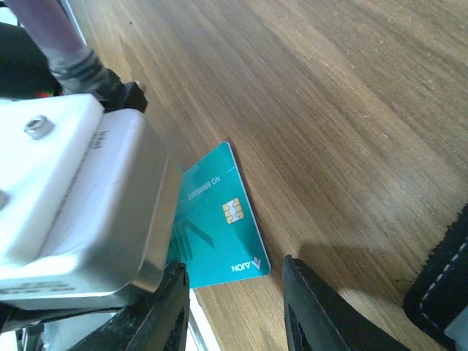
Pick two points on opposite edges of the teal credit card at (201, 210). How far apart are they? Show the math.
Physical span ≈ 5.4 cm
Endpoints: (188, 170), (225, 282)
Span in the image = √((225 − 188)² + (282 − 170)²) = 118 px
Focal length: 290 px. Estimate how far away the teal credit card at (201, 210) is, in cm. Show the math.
Depth = focal length × physical span / span in the image = 290 × 5.4 / 118 = 13.3 cm
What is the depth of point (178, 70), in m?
0.141
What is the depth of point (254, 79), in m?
0.105
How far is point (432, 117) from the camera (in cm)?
6.5
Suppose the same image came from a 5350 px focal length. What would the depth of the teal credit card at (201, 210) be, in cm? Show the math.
Depth = focal length × physical span / span in the image = 5350 × 5.4 / 118 = 244.8 cm
